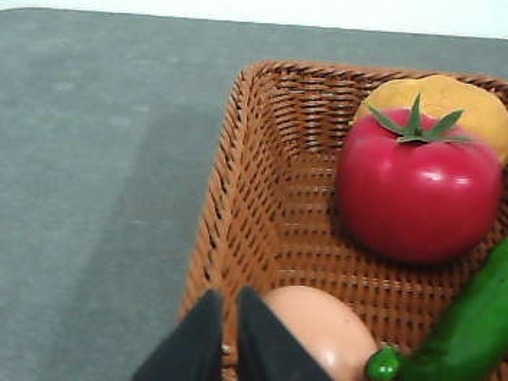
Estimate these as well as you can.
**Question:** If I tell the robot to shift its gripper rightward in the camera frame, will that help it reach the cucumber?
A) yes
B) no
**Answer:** A

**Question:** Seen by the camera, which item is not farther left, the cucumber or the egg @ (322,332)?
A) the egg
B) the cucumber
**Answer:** B

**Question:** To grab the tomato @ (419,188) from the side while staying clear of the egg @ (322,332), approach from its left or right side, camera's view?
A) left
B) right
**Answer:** B

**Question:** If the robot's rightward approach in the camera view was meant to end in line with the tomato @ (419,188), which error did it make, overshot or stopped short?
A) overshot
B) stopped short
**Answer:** B

